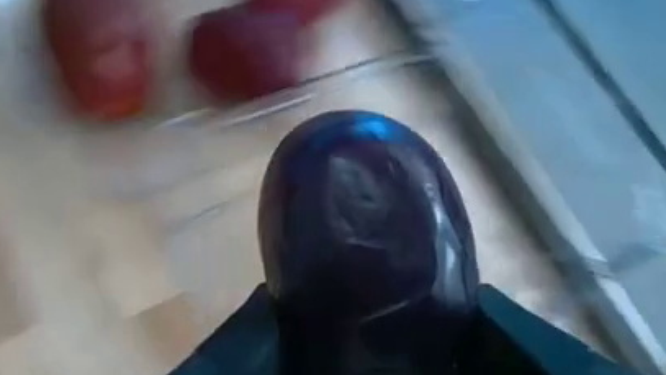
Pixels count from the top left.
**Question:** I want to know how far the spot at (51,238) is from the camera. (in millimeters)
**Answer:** Its depth is about 315mm.

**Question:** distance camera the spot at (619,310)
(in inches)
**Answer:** Roughly 14.5in from the viewpoint.

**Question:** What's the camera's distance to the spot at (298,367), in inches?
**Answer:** Its depth is about 3.3in.

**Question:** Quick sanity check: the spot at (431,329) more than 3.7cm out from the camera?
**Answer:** Yep.

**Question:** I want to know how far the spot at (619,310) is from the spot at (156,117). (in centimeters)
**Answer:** About 34.9cm, straight-line.

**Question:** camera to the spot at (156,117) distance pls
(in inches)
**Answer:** I'd say 14.3in.

